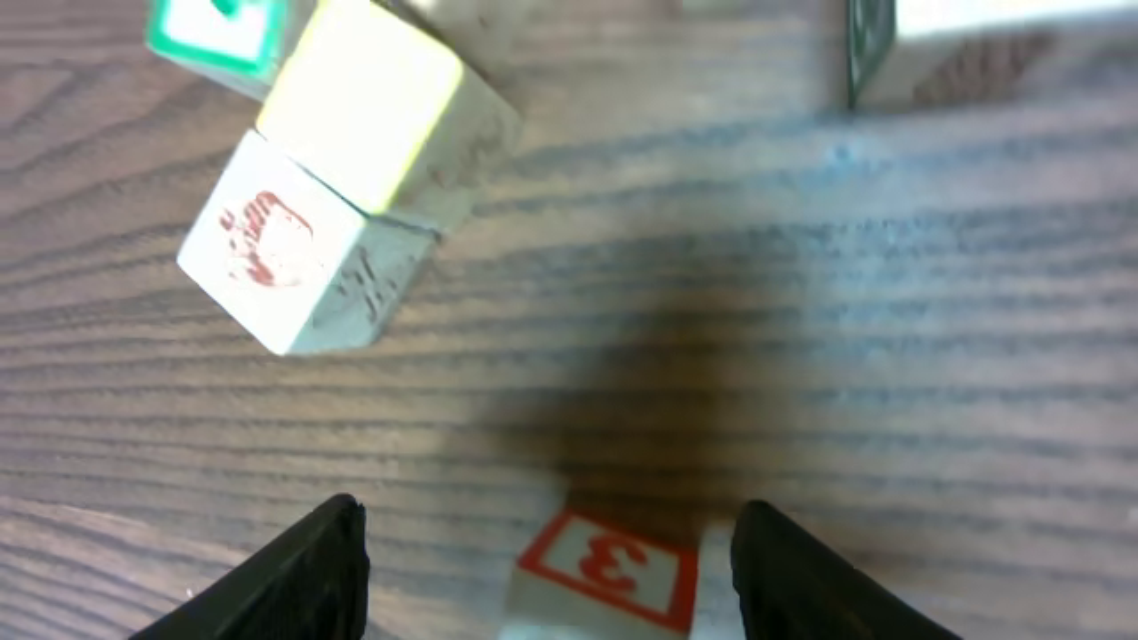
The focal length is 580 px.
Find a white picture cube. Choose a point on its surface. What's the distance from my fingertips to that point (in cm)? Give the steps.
Where the fingertips would meet: pixel (562, 529), depth ≈ 9.5 cm
White picture cube: pixel (306, 267), depth ≈ 10.2 cm
Ahead = object depth - fingertip depth = 10.2 - 9.5 = 0.7 cm
Right of the fingertips ≈ -4.6 cm
Down from the fingertips ≈ -4.4 cm
Distance = √(ahead² + right² + down²) = √(0.7² + (-4.6)² + (-4.4)²) = 6.4 cm
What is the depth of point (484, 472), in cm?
12.6
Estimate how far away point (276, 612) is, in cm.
6.5
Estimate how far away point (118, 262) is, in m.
0.153
